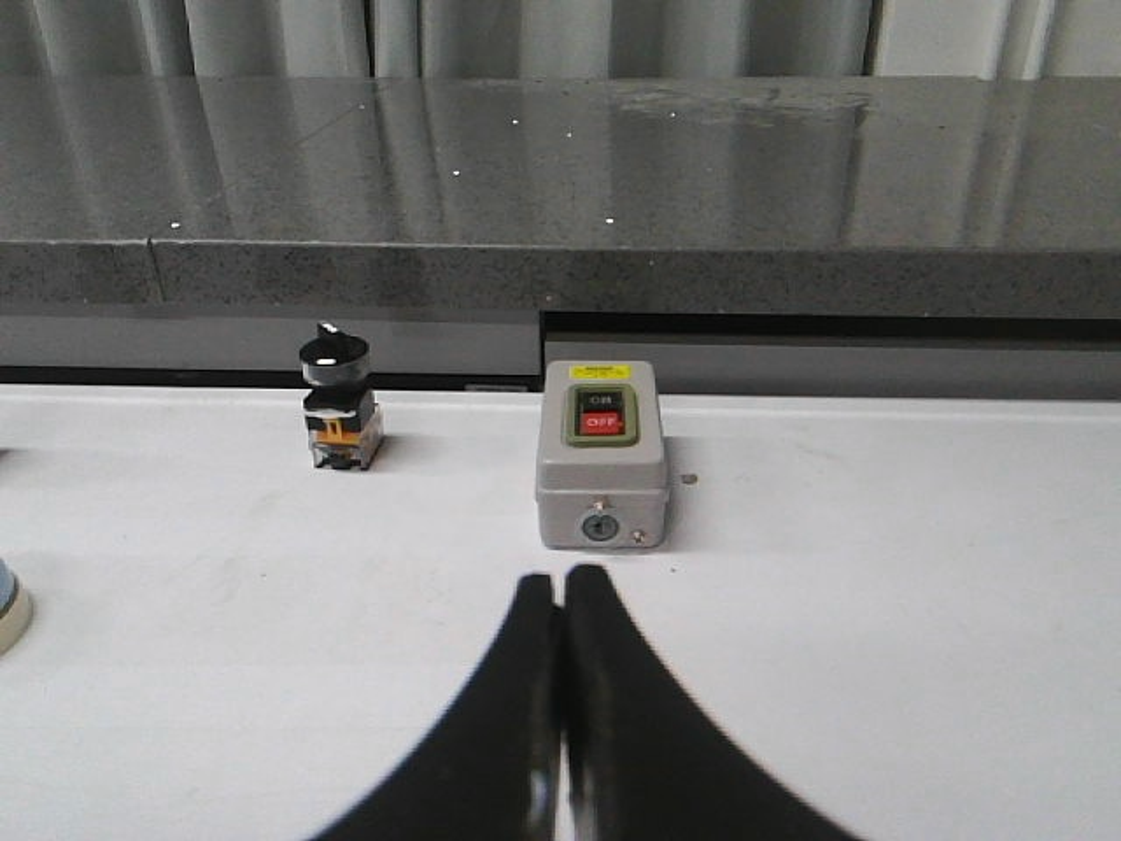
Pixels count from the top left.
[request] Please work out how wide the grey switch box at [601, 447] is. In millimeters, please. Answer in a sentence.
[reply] Edge to edge, the grey switch box at [601, 447] spans 55 millimeters.
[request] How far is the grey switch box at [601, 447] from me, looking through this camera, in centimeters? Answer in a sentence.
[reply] The range from the camera to the grey switch box at [601, 447] is 38.2 centimeters.
